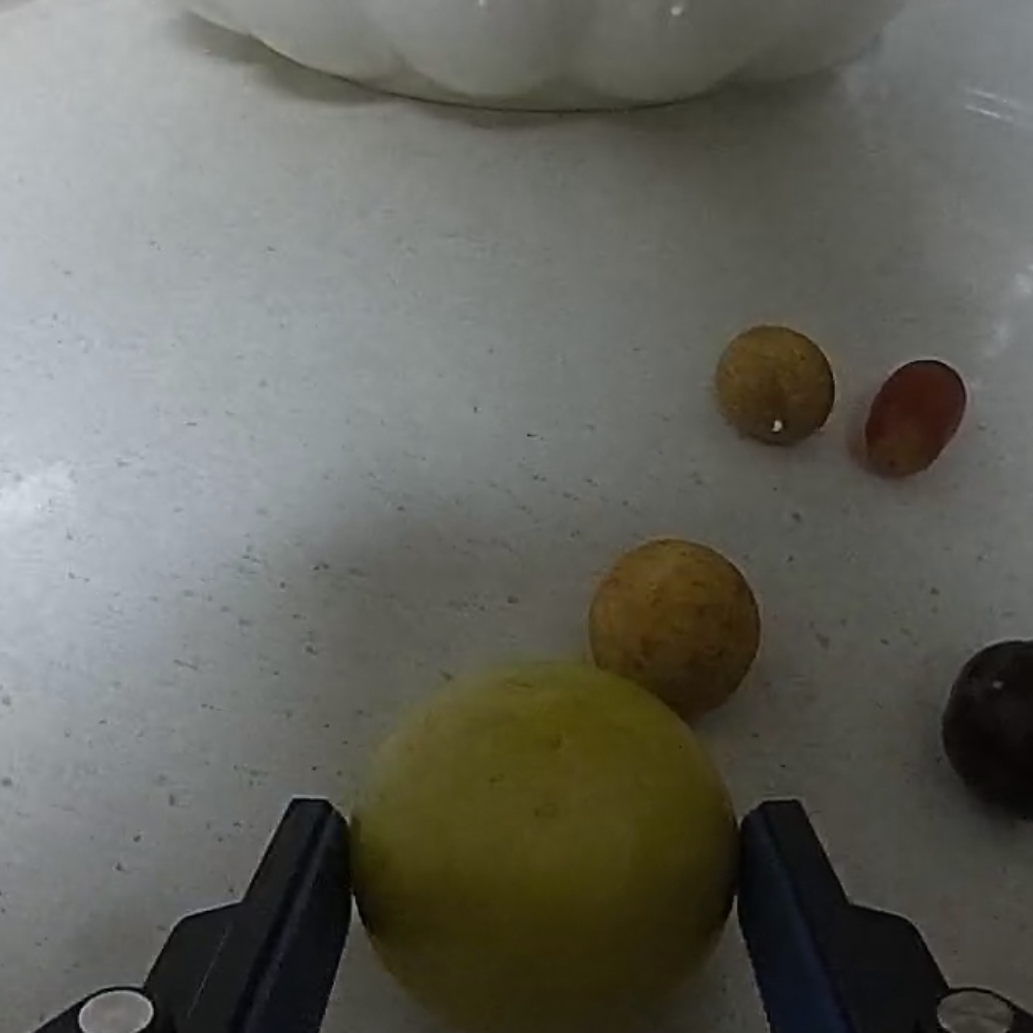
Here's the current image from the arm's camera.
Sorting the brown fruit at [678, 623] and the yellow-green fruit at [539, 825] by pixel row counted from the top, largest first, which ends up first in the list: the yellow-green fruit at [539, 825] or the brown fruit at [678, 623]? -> the yellow-green fruit
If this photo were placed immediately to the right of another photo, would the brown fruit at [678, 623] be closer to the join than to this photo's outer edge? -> no
